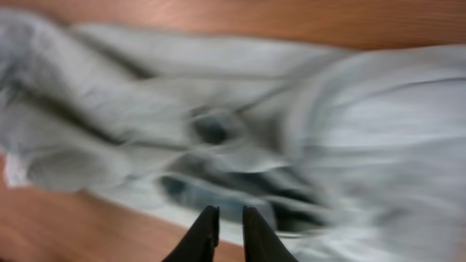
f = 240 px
The TCP must translate sideways to align with the fabric seen at 349,131, by 8.0 cm to the right.
The along-axis distance from the fingertips to the fabric seen at 349,131 works out to 7.3 cm.
